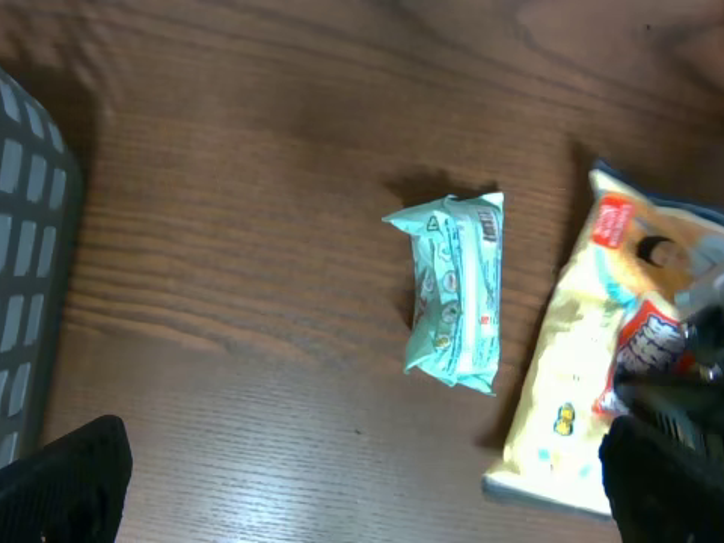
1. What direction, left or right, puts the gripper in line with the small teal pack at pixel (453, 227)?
Right.
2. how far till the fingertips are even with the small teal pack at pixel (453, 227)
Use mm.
193 mm.
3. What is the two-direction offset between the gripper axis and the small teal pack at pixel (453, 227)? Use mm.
Right 53 mm, then down 28 mm.
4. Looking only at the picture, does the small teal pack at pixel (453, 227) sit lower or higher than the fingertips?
Higher.
